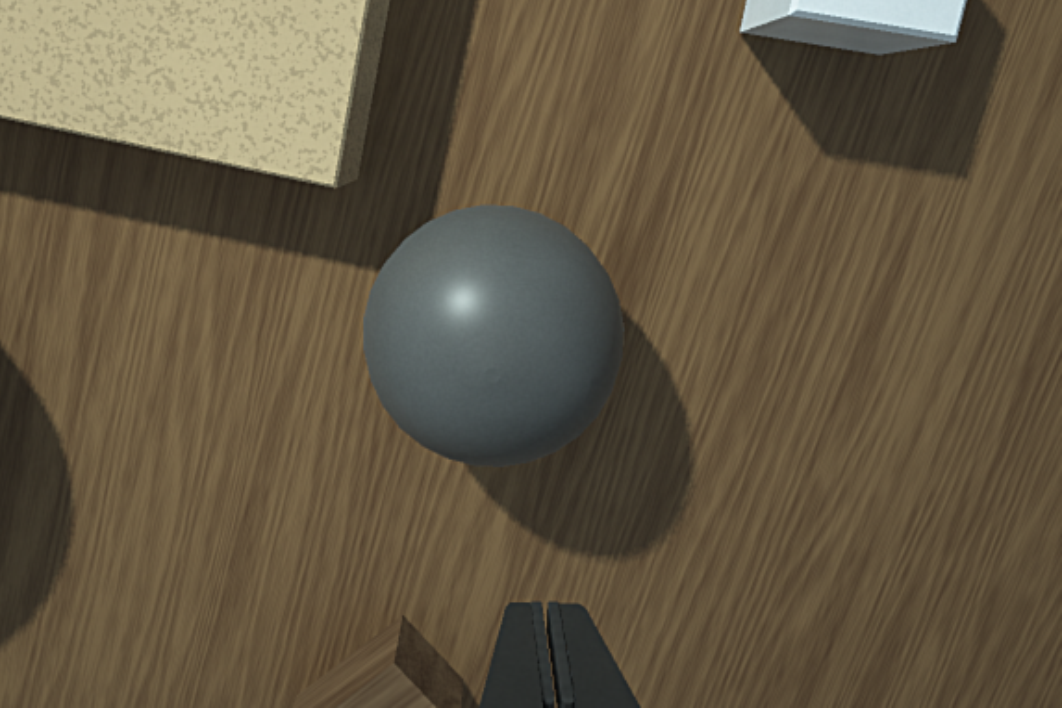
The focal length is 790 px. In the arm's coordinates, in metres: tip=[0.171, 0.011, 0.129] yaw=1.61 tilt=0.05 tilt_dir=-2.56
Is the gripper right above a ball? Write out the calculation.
Ball: at (493, 336)
Going straight down, the gripper lands at: (522, 403)
Offset right in the image ≈ -0.006 m
Offset up in the image ≈ 0.015 m
Image right, in the arm's axes = (cos(yaw), sin(yaw)) = (cos(1.61), sin(1.61)) = (-0.039, 0.999)
Image up, in the arm's axes = (-sin(yaw), cos(yaw)) = (-0.999, -0.039)
Move = offset right × image right + offset up × image up = -0.006 × (-0.039, 0.999) + 0.015 × (-0.999, -0.039) = (-0.015, -0.007) m
Target = tip + move = (0.171, 0.011) + (-0.015, -0.007) = (0.156, 0.004) m
Distance to move = √((-0.015)² + (-0.007)²) = 0.017 m
Lined up (within 0.02 m)? 0.017 < 0.02, so yes
